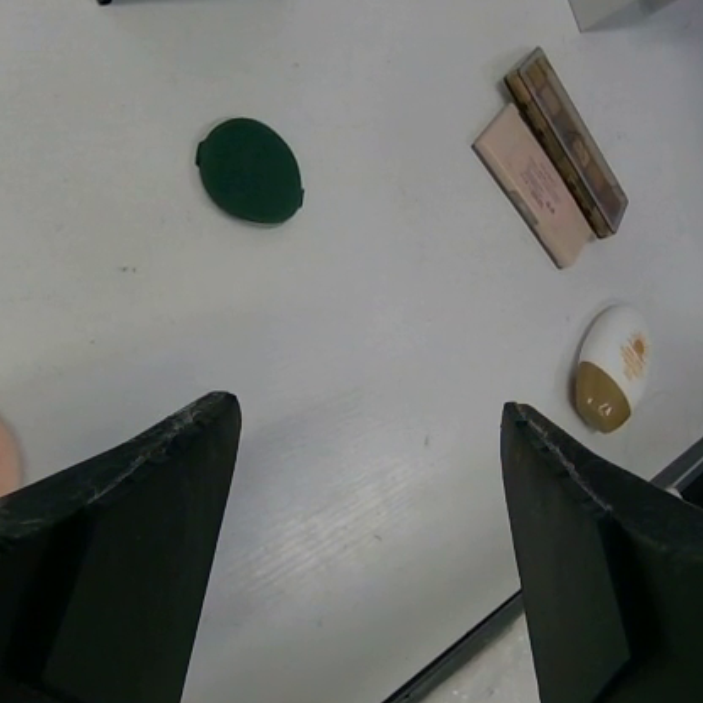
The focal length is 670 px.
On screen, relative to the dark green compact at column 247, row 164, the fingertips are lower.
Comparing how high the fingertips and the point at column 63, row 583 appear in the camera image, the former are higher.
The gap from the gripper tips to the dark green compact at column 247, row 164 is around 8.0 inches.
